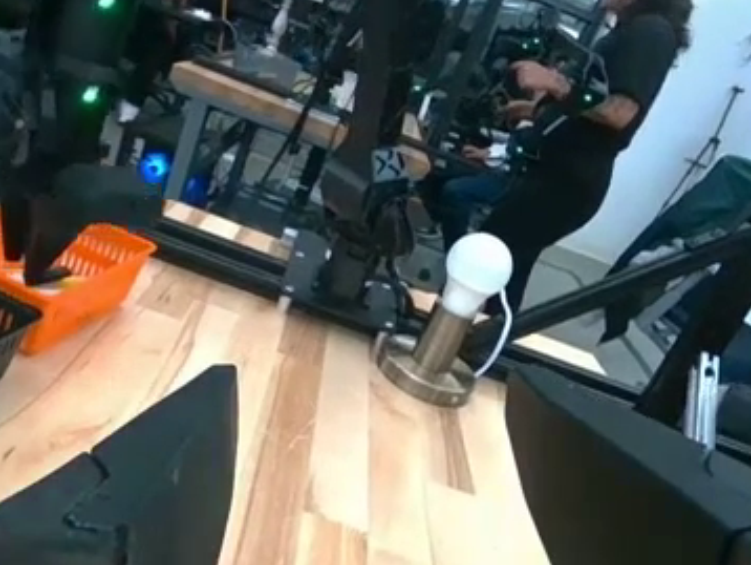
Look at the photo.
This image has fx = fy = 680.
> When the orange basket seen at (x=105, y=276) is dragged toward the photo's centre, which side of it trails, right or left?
Left
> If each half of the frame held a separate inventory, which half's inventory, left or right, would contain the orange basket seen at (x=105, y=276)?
Left
